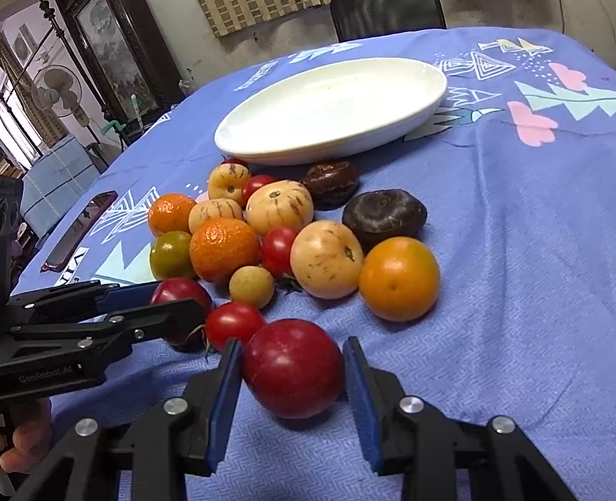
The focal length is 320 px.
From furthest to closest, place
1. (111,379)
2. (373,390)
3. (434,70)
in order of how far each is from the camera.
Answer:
(434,70)
(111,379)
(373,390)

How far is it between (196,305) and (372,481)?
12.2cm

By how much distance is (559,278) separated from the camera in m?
0.125

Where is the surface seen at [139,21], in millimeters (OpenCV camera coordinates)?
(-871, -1241, 1162)

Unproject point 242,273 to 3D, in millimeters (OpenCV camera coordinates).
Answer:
(-37, 13, 174)

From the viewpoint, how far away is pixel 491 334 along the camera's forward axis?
4.75 inches

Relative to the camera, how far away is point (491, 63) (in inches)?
13.01

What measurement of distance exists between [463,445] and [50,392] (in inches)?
5.66

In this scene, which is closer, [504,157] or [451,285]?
[451,285]

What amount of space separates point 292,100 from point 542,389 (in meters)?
0.411

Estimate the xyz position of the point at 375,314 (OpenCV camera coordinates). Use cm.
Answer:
(3.4, 3.1, 15.1)

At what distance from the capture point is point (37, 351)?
88 millimetres

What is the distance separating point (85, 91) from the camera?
5.036 feet

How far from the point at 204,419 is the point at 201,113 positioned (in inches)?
23.19

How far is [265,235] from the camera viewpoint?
20.2 cm

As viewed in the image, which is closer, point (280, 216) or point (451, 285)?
point (451, 285)

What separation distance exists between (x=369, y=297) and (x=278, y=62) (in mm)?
702

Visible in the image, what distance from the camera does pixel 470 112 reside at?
0.847 ft

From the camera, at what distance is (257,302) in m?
0.170

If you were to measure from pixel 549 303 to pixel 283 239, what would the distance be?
15.0 centimetres

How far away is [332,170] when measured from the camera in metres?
0.219

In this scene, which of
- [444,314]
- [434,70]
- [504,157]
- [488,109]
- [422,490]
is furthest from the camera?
[434,70]
